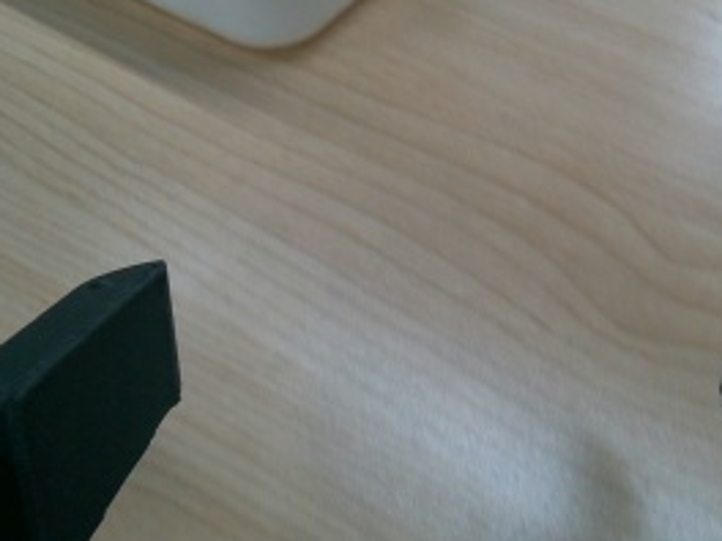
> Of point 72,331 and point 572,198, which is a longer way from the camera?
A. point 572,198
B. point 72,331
A
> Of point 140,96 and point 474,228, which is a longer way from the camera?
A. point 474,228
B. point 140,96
B
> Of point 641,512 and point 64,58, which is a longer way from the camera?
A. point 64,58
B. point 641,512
A
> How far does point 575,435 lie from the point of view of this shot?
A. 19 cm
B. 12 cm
B
